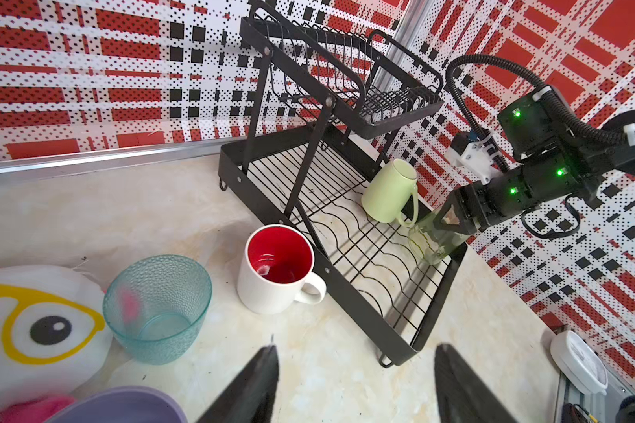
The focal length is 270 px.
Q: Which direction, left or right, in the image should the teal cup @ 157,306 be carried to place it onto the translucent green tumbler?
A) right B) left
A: A
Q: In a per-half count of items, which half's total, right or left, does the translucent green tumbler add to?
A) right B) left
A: A
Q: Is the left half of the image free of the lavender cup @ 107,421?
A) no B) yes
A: A
